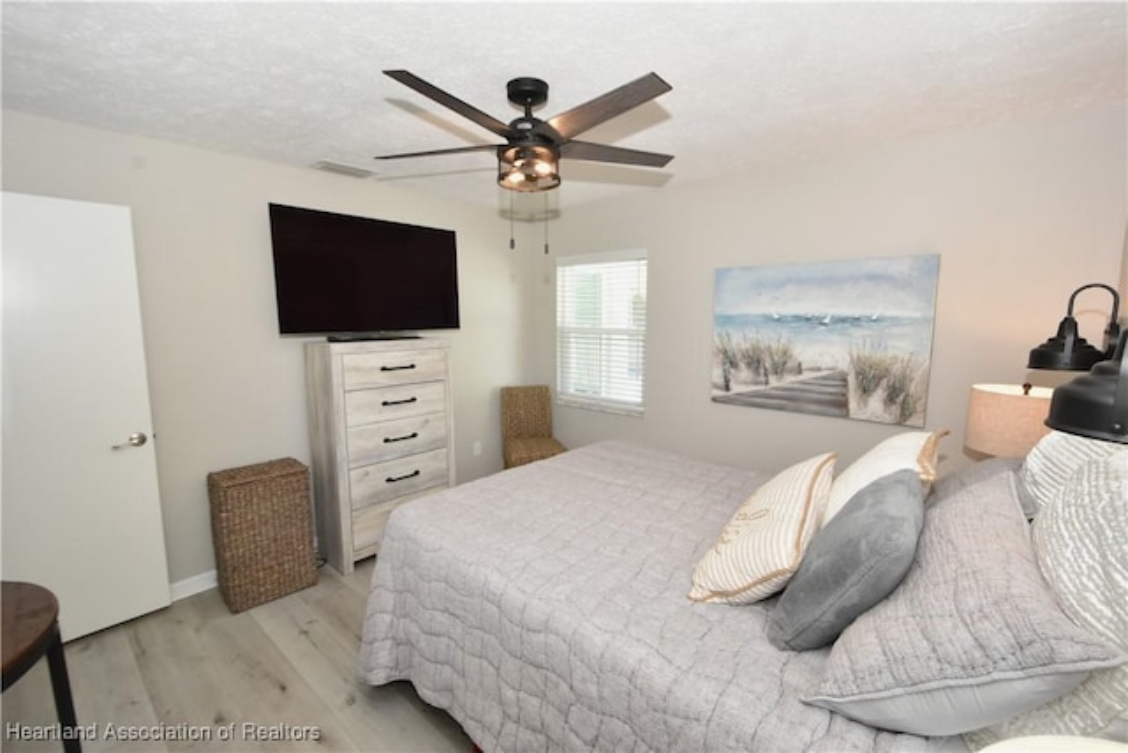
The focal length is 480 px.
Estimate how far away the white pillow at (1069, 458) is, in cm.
134.3
